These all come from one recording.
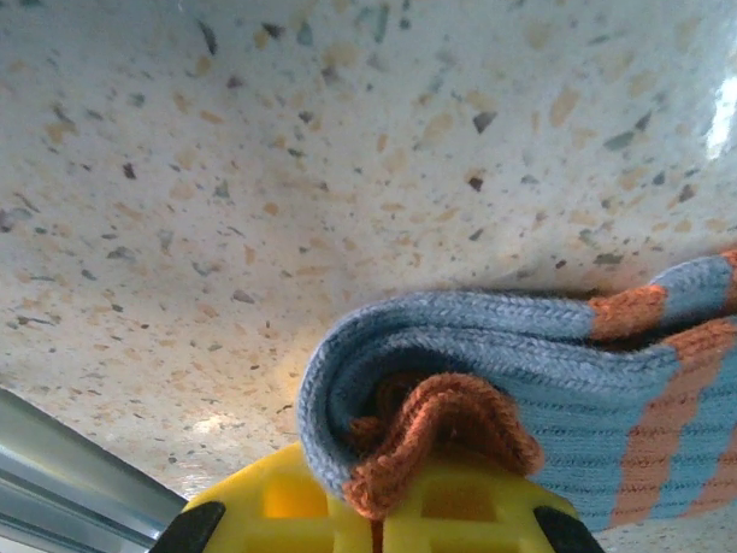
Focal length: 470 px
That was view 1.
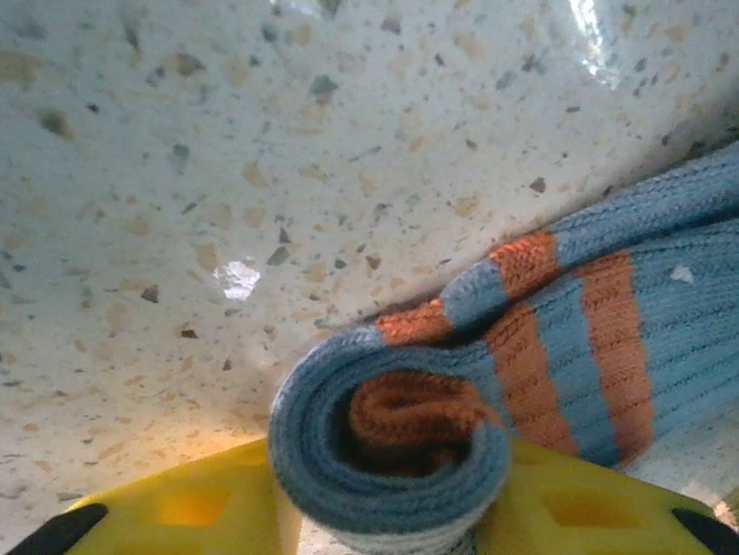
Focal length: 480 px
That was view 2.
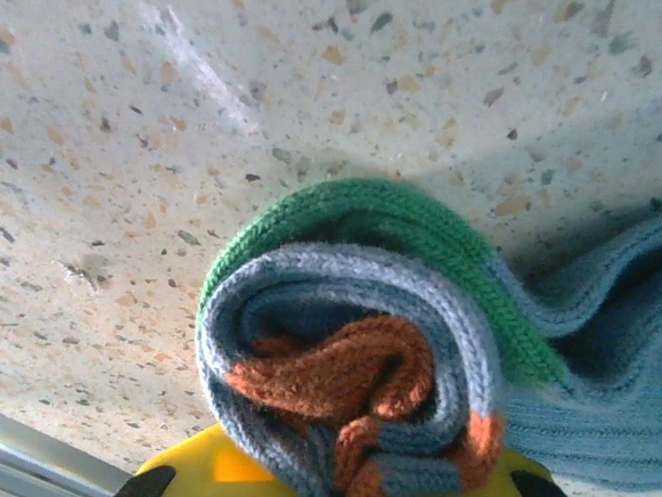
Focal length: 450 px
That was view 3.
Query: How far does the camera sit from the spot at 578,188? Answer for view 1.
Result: It's 6.0 cm away.
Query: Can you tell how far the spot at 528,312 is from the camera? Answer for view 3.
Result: The camera is 7.3 cm from the spot at 528,312.
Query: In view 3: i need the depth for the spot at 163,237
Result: I'd say 8.6 cm.
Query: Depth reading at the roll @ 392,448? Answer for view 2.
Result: Somewhere near 7.2 cm.
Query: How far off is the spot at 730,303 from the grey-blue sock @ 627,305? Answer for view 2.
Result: About 2.5 cm apart.
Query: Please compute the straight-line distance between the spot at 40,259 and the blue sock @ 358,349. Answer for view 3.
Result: Somewhere around 7.2 cm.
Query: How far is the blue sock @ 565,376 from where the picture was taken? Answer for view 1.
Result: 7.2 cm or so.
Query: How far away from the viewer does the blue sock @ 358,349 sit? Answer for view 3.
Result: 6.7 cm from the camera.
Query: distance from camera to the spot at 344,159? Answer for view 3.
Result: Estimated at 7.2 cm.
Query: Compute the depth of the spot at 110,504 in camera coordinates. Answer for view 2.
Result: Roughly 6.4 cm.
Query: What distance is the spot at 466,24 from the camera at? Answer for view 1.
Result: Maybe 4.6 cm.
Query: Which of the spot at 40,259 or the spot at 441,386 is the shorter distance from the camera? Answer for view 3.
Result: The spot at 441,386 is closer.
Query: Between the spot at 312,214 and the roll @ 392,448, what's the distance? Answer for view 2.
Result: About 3.7 cm apart.
